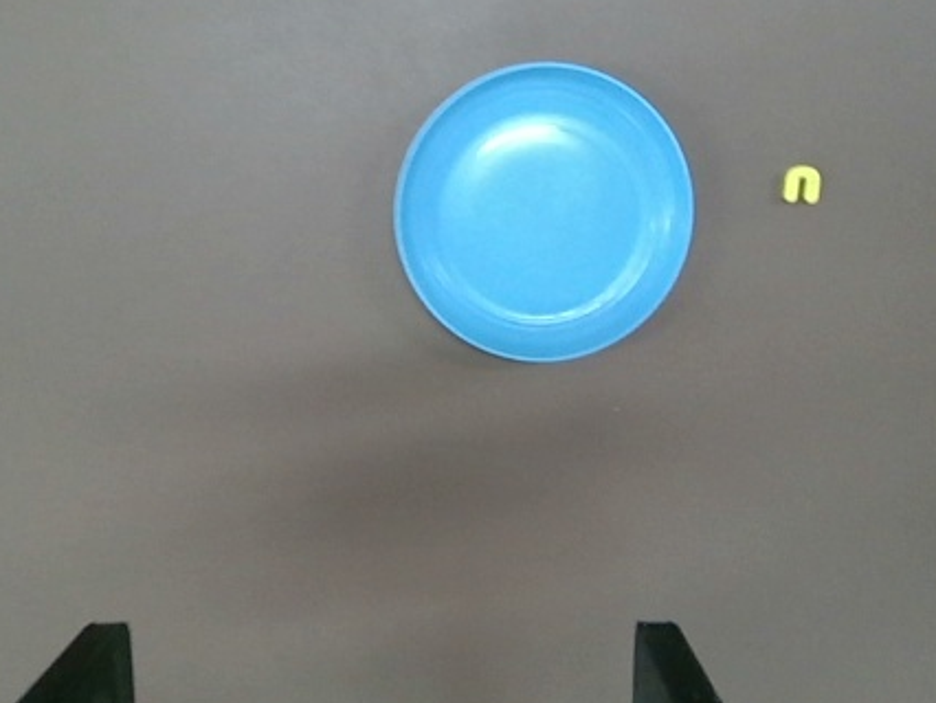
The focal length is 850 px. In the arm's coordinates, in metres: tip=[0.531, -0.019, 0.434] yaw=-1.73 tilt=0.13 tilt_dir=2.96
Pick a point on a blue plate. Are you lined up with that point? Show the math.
Blue plate: pixel (543, 201)
Where the gripper would land: (426, 277)
Error right in the image ~ 0.080 m
Error up in the image ~ 0.048 m
Image right, in the arm's axes = (cos(yaw), sin(yaw)) = (cos(-1.73), sin(-1.73)) = (-0.159, -0.987)
Image up, in the arm's axes = (-sin(yaw), cos(yaw)) = (0.987, -0.159)
Move = error right * image right + error up * image up = 0.080 * (-0.159, -0.987) + 0.048 * (0.987, -0.159) = (0.035, -0.087) m
Target = tip + move = (0.531, -0.019) + (0.035, -0.087) = (0.566, -0.106) m
Distance to move = sqrt(0.035**2 + (-0.087)**2) = 0.094 m
Lined up (within 0.02 m)? 0.094 >= 0.02, so no
